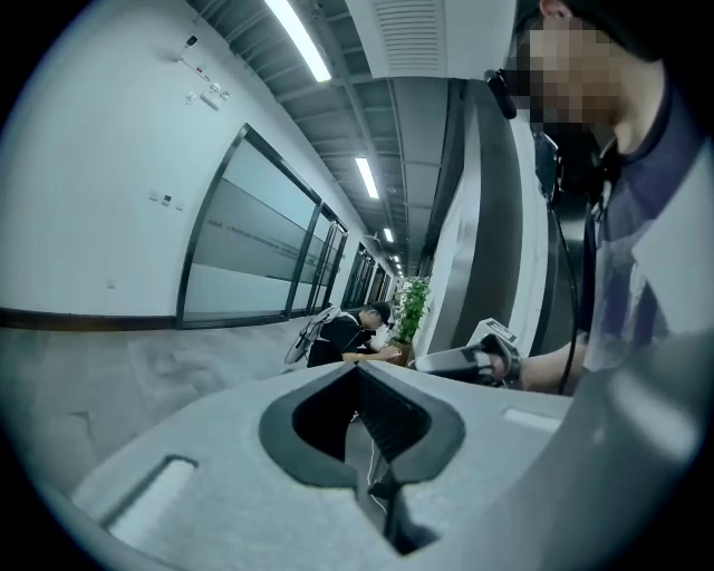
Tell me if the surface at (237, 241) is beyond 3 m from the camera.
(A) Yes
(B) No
B

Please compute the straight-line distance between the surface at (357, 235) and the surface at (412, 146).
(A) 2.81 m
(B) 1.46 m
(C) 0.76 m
A

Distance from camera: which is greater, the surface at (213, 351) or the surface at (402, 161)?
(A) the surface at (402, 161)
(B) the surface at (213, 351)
A

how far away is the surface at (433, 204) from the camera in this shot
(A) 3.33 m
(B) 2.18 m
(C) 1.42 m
A

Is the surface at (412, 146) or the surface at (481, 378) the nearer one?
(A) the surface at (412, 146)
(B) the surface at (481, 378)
B

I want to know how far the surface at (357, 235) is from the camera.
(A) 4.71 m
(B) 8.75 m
A

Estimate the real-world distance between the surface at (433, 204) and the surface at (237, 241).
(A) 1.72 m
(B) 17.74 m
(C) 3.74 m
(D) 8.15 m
C

